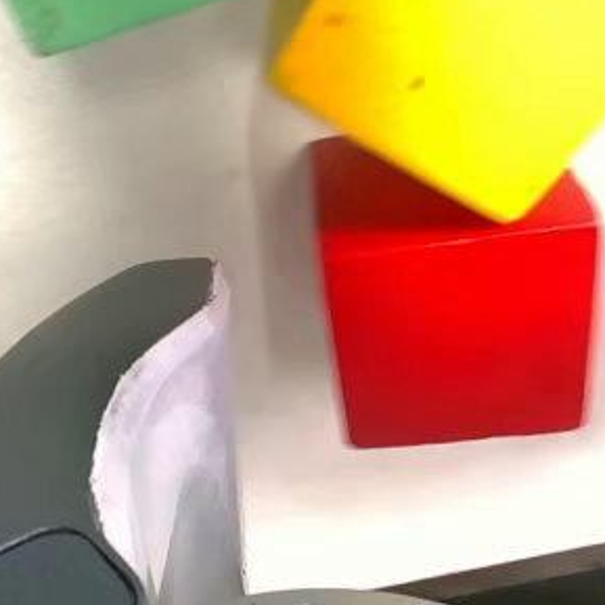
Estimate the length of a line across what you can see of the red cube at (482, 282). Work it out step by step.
Physical size ≈ 4.0 cm
Endpoints: (323, 296), (600, 273)
Size in the image = √((600 − 323)² + (296 − 273)²) = 278 px
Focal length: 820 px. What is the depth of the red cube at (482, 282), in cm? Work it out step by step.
Depth = focal length × physical size ÷ size in the image = 820 × 4.0 ÷ 278 = 11.8 cm
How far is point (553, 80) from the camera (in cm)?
10.1
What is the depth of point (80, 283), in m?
0.173
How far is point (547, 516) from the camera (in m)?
0.209
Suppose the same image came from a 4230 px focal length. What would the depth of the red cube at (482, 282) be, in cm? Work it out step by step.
Depth = focal length × physical size ÷ size in the image = 4230 × 4.0 ÷ 278 = 60.9 cm
